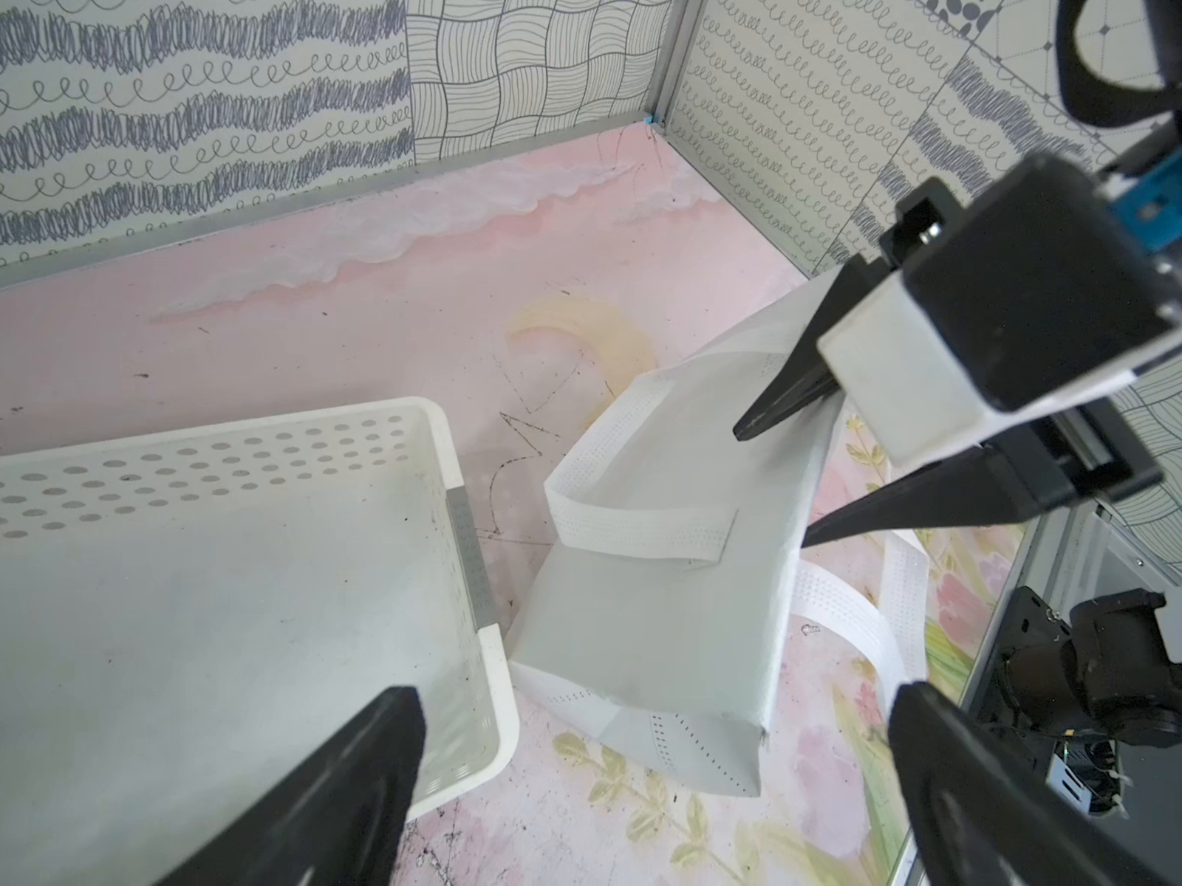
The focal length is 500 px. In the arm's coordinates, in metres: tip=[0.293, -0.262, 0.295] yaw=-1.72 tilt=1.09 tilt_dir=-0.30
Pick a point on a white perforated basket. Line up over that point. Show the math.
White perforated basket: pixel (205, 582)
Spot straight below the gripper: (536, 773)
Error right in the image ≈ -0.214 m
Error up in the image ≈ 0.091 m
Image right, in the arm's axes = (cos(yaw), sin(yaw)) = (cos(-1.72), sin(-1.72)) = (-0.149, -0.989)
Image up, in the arm's axes = (-sin(yaw), cos(yaw)) = (0.989, -0.149)
Move = error right * image right + error up * image up = -0.214 * (-0.149, -0.989) + 0.091 * (0.989, -0.149) = (0.122, 0.198) m
Goal = tip + move = (0.293, -0.262) + (0.122, 0.198) = (0.415, -0.064) m
Distance to move = sqrt(0.122^2 + 0.198^2) = 0.233 m
Already lined up (within 0.02 m)? 0.233 >= 0.02, so no
